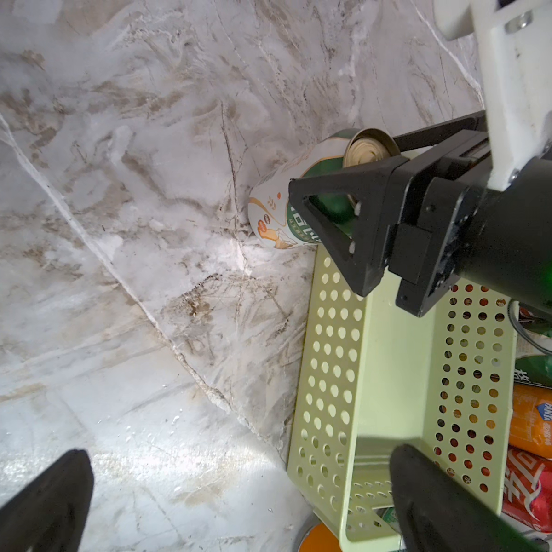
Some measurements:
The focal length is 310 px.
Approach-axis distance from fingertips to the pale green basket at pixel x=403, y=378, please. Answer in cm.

That'd be 21.3 centimeters.

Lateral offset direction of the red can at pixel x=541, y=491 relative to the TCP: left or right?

right

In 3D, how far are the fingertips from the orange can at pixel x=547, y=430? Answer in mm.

The orange can at pixel x=547, y=430 is 362 millimeters away.

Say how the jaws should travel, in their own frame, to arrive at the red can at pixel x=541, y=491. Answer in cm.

It's 28.5 centimeters right, 20.4 centimeters down and 11.7 centimeters forward.

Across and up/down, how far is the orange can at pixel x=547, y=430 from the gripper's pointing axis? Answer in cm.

Shift 29.3 centimeters right and 15.8 centimeters down.

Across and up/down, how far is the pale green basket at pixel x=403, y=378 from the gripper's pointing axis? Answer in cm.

Move 18.8 centimeters right and 16.0 centimeters down.

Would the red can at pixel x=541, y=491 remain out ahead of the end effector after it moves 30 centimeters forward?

no

